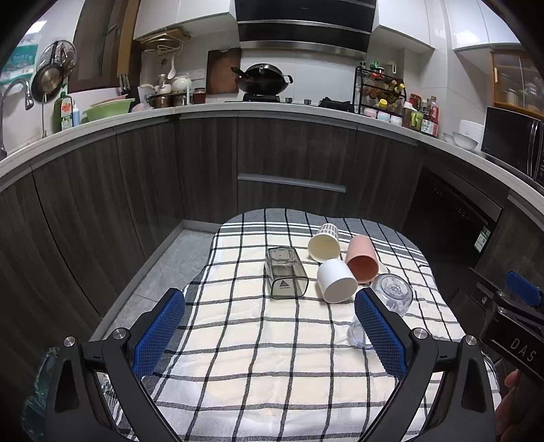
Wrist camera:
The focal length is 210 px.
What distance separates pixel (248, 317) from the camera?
About 33.1 centimetres.
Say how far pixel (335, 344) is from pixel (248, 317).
I'd say 15.3 centimetres.
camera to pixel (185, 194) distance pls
It's about 121.6 centimetres away.
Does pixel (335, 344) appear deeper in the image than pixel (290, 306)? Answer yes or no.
No.
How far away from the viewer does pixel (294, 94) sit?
Roughly 128.1 centimetres.
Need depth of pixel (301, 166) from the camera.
Approximately 102.6 centimetres.
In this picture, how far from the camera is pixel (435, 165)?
Estimated at 73.3 centimetres.
